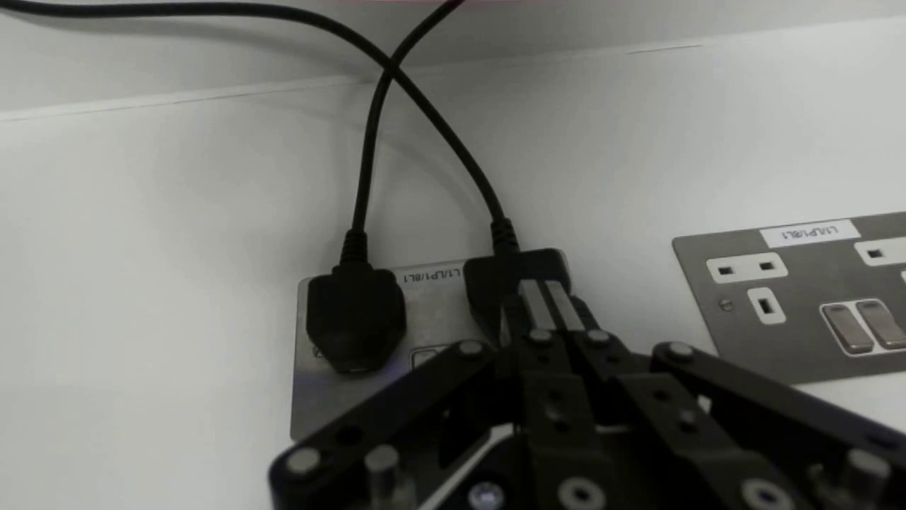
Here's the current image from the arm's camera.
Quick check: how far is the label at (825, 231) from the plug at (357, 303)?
10.1 inches

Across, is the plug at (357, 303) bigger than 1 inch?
Yes

